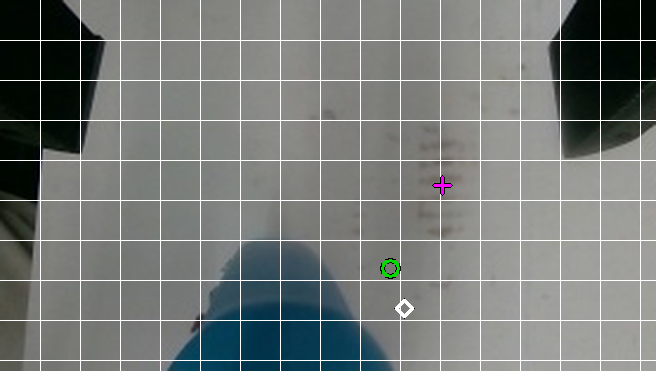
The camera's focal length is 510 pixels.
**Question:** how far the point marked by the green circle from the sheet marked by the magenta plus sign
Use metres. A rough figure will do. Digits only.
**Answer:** 0.06

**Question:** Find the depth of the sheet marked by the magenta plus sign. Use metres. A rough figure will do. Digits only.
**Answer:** 0.33

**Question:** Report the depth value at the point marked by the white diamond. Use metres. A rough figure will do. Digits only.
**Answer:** 0.33

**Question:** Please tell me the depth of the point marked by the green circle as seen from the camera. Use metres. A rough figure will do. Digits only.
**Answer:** 0.33

